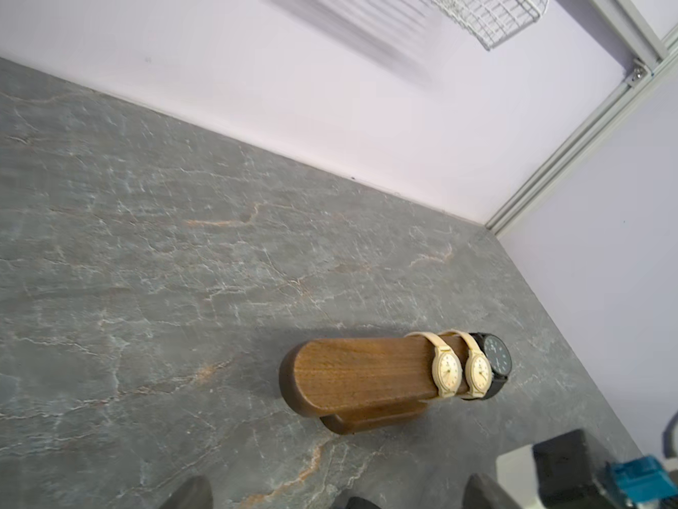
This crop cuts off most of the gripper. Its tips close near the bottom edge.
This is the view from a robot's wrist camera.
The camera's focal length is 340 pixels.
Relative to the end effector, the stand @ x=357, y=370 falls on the right.
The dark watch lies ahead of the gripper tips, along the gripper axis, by 215 mm.
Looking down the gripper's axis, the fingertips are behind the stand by 139 mm.
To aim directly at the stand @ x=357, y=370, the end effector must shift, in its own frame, down.
